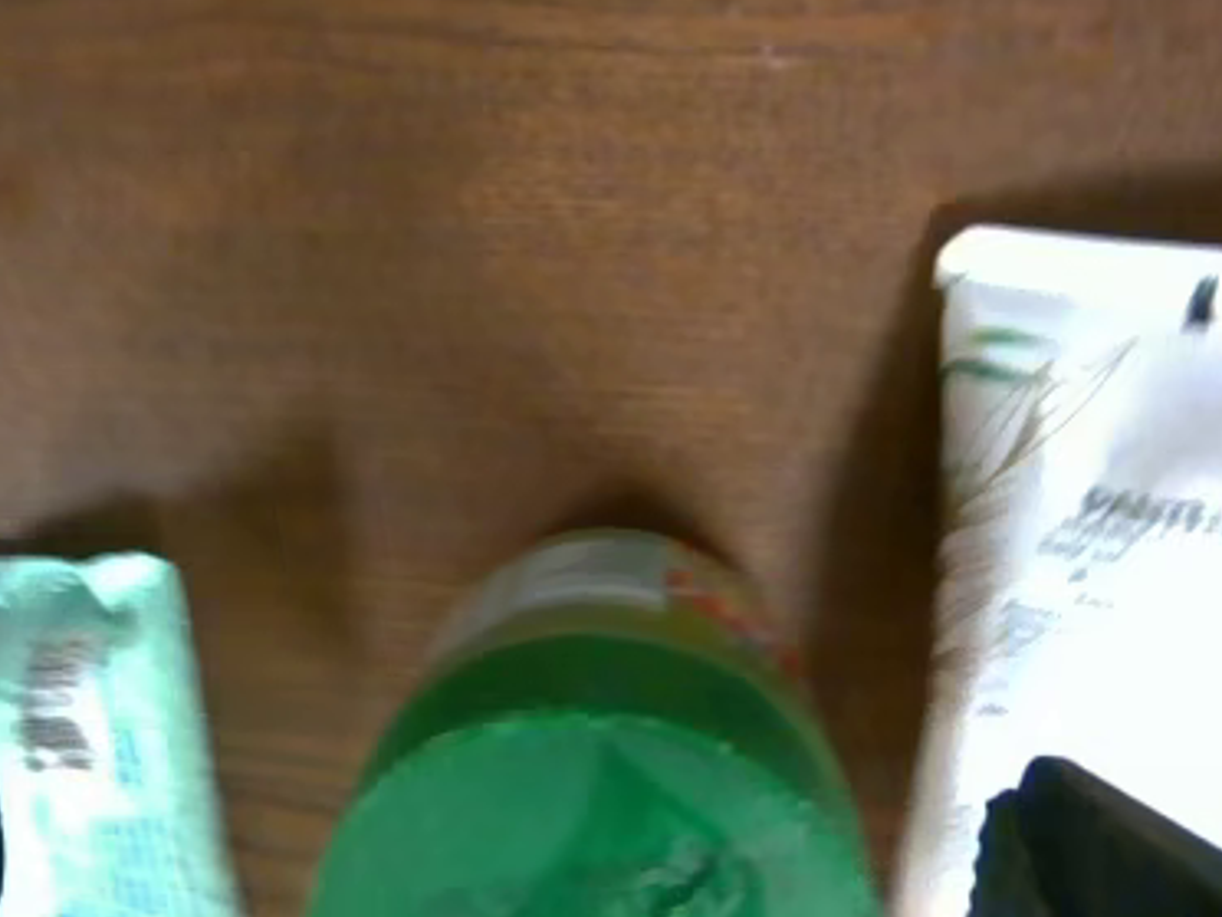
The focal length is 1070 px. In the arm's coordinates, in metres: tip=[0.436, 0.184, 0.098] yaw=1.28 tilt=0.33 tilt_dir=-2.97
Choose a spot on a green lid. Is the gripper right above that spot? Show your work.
Green lid: at (596, 856)
Going straight down, the gripper lands at: (509, 705)
Gap right in the picture ~ 0.011 m
Gap up in the picture ~ -0.015 m
Picture right, in the arm's axes = (cos(yaw), sin(yaw)) = (cos(1.28), sin(1.28)) = (0.287, 0.958)
Picture up, in the arm's axes = (-sin(yaw), cos(yaw)) = (-0.958, 0.287)
Move = gap right * picture right + gap up * picture up = 0.011 * (0.287, 0.958) + (-0.015) * (-0.958, 0.287) = (0.018, 0.006) m
New position = tip + move = (0.436, 0.184) + (0.018, 0.006) = (0.454, 0.190) m
Distance to move = sqrt(0.018**2 + 0.006**2) = 0.019 m
Lined up (within 0.02 m)? 0.019 < 0.02, so yes
